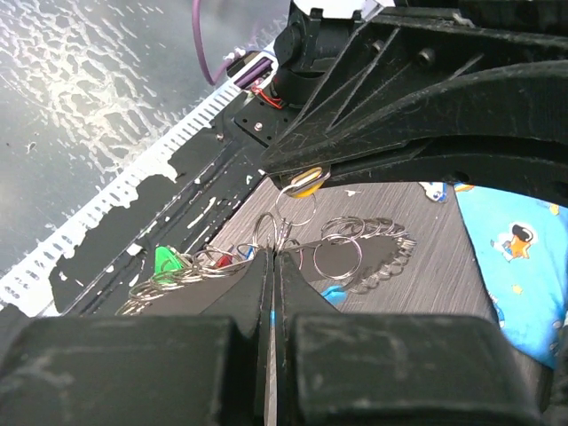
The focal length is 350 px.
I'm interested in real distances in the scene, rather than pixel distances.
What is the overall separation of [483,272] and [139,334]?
0.509m

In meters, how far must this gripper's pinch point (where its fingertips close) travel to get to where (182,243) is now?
0.260

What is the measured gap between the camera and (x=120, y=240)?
37.0 cm

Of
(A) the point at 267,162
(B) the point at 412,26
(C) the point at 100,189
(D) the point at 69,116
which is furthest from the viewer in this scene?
(D) the point at 69,116

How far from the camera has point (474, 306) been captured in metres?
0.439

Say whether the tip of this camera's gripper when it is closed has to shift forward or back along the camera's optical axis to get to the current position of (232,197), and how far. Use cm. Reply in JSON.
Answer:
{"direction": "forward", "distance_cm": 27.4}

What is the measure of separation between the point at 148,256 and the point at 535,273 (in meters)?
0.494

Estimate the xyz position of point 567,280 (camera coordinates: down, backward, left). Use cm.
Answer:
(8.7, -46.7, -39.0)

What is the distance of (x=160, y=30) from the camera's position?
499mm

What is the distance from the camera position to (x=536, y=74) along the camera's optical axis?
0.083 metres

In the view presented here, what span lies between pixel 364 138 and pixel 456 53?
3.9 centimetres

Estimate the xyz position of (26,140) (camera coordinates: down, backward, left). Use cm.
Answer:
(-8.6, -39.0, 28.6)

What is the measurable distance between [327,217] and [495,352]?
412mm

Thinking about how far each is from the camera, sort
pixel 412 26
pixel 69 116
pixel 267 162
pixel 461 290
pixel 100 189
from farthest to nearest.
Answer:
1. pixel 461 290
2. pixel 69 116
3. pixel 100 189
4. pixel 267 162
5. pixel 412 26

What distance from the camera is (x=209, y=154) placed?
0.436 meters

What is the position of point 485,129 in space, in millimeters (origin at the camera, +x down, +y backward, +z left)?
(-26, -103, -62)

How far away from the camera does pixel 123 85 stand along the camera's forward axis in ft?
1.470

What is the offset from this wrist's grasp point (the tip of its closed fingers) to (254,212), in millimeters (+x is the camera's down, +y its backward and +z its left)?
(-23, -273, 28)

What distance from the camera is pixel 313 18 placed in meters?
0.354

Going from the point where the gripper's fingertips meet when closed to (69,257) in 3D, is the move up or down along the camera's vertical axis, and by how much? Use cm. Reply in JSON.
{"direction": "down", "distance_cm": 2.4}

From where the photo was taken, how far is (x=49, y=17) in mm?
464

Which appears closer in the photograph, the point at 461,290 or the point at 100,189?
the point at 100,189

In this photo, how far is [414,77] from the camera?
0.429 feet

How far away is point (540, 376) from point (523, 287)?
0.347 ft

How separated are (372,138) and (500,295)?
1.368 feet

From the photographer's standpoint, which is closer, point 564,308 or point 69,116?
point 69,116

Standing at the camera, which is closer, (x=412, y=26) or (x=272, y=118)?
(x=412, y=26)
